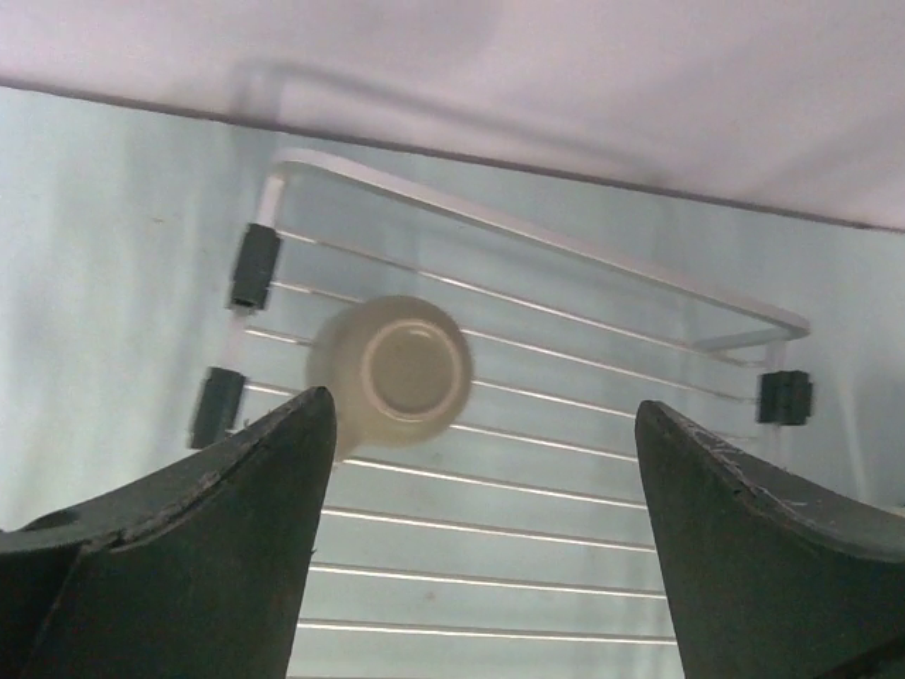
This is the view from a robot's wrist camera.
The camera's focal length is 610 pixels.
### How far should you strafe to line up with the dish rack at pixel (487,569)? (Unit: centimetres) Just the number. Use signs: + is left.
-0.1

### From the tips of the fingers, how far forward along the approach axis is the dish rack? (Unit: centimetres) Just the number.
3.7

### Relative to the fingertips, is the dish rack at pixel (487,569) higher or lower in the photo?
lower

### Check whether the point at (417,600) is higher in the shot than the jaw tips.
no

